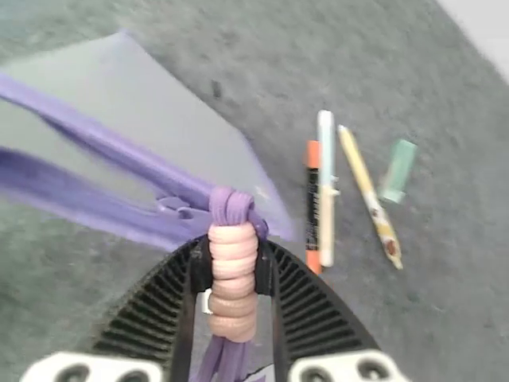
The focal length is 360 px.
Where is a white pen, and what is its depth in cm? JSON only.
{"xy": [326, 117], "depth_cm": 33.3}
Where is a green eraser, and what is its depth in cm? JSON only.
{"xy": [391, 190], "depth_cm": 33.1}
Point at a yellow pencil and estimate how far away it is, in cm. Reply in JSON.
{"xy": [386, 232], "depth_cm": 32.8}
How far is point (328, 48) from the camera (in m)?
0.343
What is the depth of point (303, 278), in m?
0.109
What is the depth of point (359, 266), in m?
0.331
